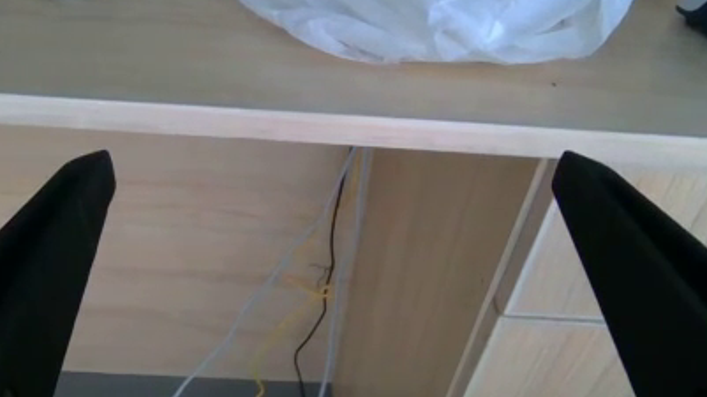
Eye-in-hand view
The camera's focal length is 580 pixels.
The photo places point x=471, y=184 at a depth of 17.2 inches.
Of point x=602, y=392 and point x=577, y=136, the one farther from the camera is point x=602, y=392.
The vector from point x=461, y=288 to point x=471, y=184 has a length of 3.2 inches.
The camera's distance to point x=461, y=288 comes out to 17.8 inches.
